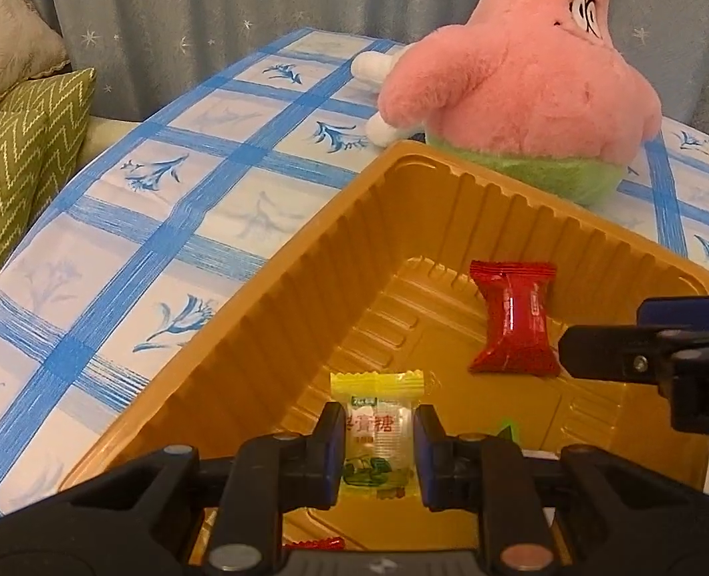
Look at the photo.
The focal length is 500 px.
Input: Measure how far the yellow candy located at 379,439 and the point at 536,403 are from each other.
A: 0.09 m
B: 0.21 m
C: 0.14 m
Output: C
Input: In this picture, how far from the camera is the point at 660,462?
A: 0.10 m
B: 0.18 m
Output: B
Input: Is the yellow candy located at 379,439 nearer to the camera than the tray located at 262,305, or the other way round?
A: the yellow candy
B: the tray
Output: A
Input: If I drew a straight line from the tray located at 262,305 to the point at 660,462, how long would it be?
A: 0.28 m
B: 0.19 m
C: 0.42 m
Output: B
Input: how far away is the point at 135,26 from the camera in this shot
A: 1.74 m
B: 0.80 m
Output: B
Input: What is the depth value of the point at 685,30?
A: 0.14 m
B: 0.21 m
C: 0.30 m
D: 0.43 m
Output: D
